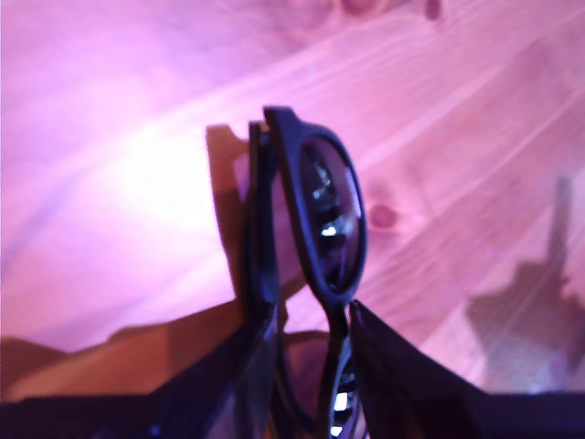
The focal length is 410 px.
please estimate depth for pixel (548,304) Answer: I'd estimate 26.0 cm.
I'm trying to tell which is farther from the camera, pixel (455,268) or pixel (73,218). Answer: Looks like pixel (455,268).
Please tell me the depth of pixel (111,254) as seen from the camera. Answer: It's roughly 11.7 cm from the lens.
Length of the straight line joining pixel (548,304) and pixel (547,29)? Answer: That's roughly 16.9 cm.
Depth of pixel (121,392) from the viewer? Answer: Looks like 11.9 cm.
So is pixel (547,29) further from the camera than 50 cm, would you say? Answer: no
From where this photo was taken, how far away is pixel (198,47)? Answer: Pixel (198,47) sits about 12.9 cm away.
